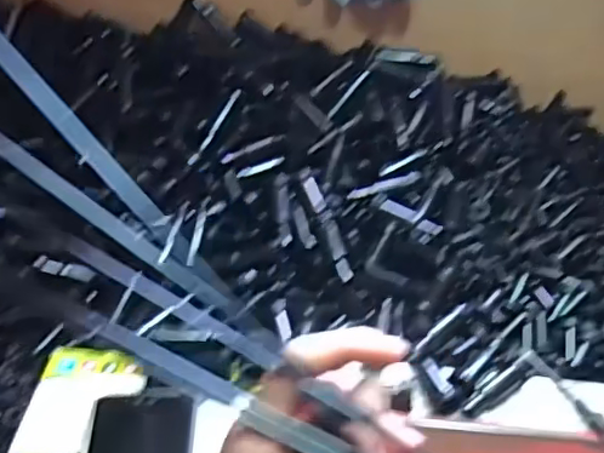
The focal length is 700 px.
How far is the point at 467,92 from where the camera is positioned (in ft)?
2.38

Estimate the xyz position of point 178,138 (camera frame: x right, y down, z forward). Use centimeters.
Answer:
(-11.4, -8.2, 69.1)

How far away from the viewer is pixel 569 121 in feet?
2.47

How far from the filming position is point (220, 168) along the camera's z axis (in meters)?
0.66

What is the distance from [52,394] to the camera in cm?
54.0

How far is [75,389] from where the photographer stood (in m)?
0.54

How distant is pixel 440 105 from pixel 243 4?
0.798 feet

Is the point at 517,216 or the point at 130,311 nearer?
the point at 130,311

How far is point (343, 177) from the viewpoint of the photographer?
0.66 metres

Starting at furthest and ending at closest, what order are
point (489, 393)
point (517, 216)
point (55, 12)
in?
point (55, 12) > point (517, 216) > point (489, 393)

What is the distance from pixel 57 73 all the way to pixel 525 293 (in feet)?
1.75

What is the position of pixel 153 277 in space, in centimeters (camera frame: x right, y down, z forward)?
(-12.1, 4.4, 59.5)

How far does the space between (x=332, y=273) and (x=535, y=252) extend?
0.19 m

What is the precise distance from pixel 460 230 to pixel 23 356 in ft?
1.28

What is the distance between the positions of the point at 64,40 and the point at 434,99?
1.290 feet

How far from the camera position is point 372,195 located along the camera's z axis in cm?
63.7

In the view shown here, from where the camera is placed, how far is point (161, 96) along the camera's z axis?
0.75 m

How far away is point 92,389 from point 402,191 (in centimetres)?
31.1

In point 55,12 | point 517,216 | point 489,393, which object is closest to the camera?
point 489,393

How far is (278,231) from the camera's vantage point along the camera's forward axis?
24.46 inches

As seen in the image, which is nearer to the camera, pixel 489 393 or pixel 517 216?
pixel 489 393

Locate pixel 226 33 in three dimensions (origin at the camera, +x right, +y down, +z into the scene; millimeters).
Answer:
(-78, -207, 787)

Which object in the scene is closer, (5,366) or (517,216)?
(5,366)
